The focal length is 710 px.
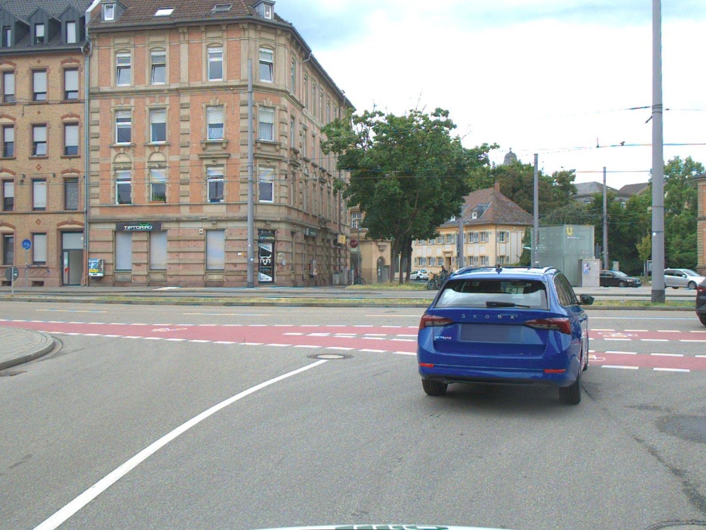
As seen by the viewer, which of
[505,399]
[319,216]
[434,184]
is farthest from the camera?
[319,216]

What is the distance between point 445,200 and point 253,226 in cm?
1803

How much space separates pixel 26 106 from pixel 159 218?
451 inches

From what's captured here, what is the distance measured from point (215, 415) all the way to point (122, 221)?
39229mm

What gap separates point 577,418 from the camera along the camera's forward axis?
6.90m

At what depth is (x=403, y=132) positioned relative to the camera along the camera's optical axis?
134 ft

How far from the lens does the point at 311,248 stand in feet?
170

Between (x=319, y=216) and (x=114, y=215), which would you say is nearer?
(x=114, y=215)

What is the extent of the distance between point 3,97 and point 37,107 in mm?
2498

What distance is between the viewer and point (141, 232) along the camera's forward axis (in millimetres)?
44210

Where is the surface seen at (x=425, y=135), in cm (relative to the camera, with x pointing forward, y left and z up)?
(4293, -438, 742)

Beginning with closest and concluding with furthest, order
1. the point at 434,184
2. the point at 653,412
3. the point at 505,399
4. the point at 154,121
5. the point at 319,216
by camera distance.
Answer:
the point at 653,412 < the point at 505,399 < the point at 434,184 < the point at 154,121 < the point at 319,216

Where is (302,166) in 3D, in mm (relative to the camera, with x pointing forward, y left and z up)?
(48826, 3483, 6436)

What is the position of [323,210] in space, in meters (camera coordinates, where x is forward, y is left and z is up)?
(56.20, 2.32, 4.07)

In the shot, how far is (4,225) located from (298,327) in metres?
35.7

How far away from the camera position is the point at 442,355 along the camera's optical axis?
23.7 ft

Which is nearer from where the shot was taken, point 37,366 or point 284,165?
point 37,366

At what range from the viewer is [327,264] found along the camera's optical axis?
58.6 m

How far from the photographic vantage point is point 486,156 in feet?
143

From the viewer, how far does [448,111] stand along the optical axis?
41093 mm

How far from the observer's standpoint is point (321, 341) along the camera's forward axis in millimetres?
14101

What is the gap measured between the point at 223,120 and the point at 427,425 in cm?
3868

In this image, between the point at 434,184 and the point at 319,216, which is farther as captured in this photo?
the point at 319,216
